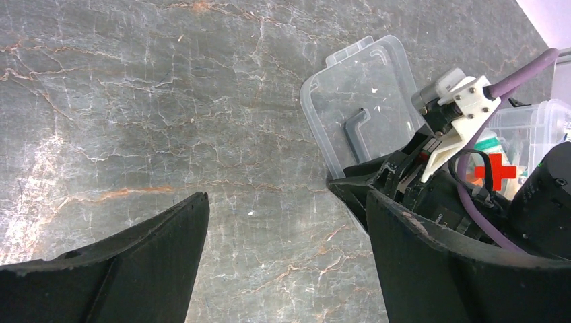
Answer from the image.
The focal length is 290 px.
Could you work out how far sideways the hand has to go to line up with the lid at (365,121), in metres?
Centering the tool tip on the lid at (365,121) calls for a sideways translation of 0.102 metres right.
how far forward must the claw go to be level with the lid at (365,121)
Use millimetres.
Measured along the approach axis, the fingertips are short of the lid at (365,121) by 200 millimetres.
